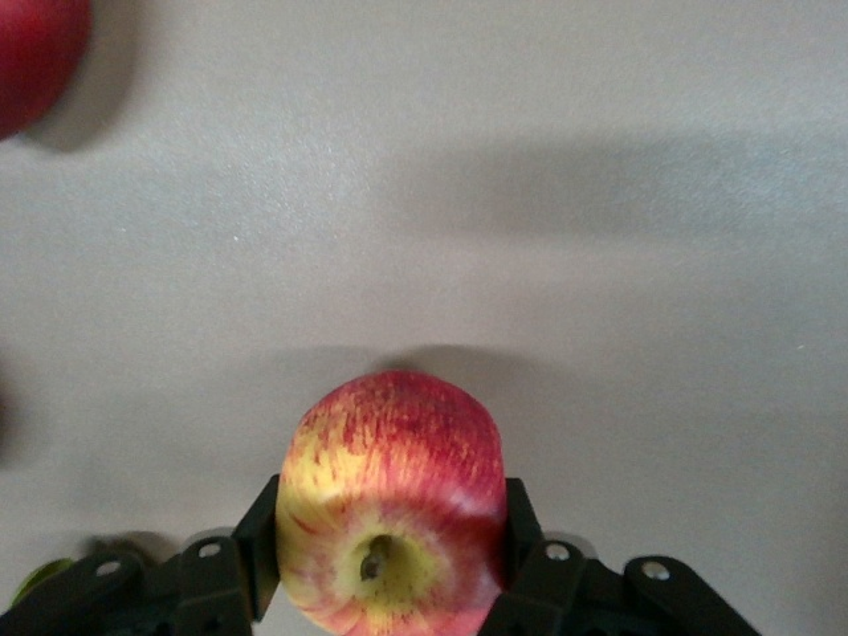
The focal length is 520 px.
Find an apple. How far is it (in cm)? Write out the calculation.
Location: (392, 490)
Edge pixels: (277, 503), (505, 503)
Apparent size = 505 - 277 = 228 px
Actual size: about 6.0 cm
Distance from the camera = focal length * actual size / apparent size = 520 * 6.0 / 228 = 13.7 cm
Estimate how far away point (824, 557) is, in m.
0.21
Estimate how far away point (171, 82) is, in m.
0.18
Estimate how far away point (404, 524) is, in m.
0.13
